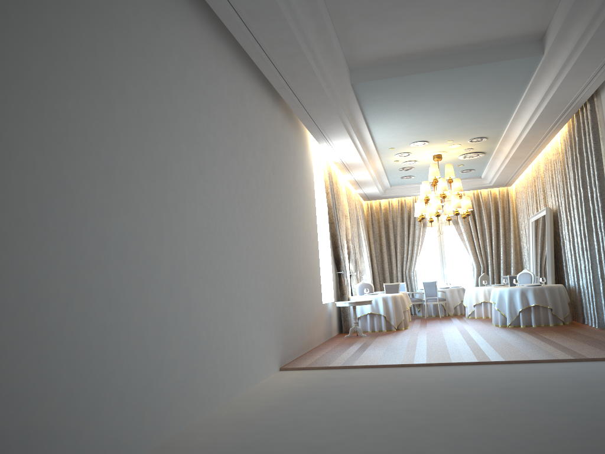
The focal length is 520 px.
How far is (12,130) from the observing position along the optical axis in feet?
9.48

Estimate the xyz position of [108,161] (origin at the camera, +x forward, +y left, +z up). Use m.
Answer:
(3.77, 1.39, 0.47)

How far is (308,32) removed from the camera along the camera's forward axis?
6415mm

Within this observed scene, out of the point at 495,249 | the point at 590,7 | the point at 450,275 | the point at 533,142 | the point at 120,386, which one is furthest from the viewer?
the point at 450,275

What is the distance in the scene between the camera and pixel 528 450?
337 cm

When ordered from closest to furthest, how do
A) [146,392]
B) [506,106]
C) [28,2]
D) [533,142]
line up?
[28,2] → [146,392] → [506,106] → [533,142]

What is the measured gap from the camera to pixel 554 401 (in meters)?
4.61

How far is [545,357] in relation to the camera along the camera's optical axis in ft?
22.5

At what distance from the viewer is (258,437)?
13.4 ft

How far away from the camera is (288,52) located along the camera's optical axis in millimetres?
6622

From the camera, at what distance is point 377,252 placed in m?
18.6

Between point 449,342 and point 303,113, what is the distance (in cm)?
471

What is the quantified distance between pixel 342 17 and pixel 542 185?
8.99 meters

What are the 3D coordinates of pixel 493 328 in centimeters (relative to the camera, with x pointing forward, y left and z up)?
(1107, -404, -215)

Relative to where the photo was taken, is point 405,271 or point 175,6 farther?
point 405,271

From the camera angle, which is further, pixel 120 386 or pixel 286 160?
pixel 286 160

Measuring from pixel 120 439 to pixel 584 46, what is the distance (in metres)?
7.24

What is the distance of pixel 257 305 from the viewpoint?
6.75m

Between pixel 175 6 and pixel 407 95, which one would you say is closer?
pixel 175 6

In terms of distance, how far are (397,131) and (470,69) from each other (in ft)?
10.4

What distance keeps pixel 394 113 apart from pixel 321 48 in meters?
3.45

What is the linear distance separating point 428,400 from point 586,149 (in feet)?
23.3

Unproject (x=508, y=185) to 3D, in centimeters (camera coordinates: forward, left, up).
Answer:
(1730, -680, 138)
